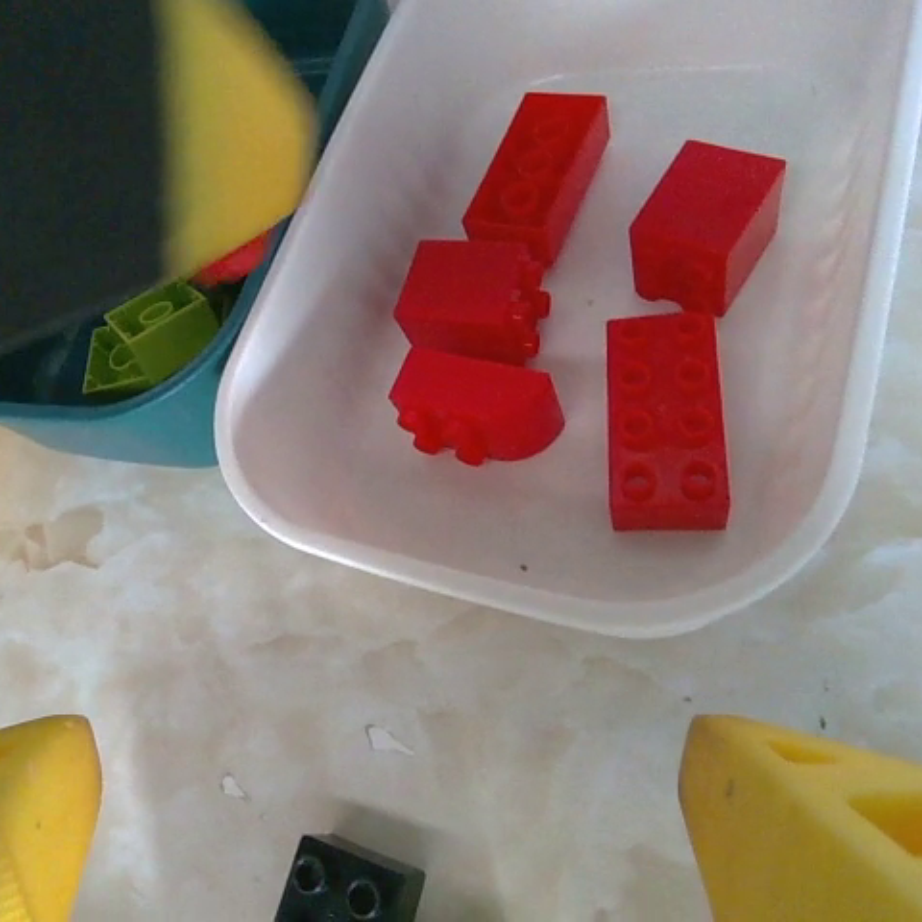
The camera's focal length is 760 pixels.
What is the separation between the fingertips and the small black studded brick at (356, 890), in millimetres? roughly 124 millimeters
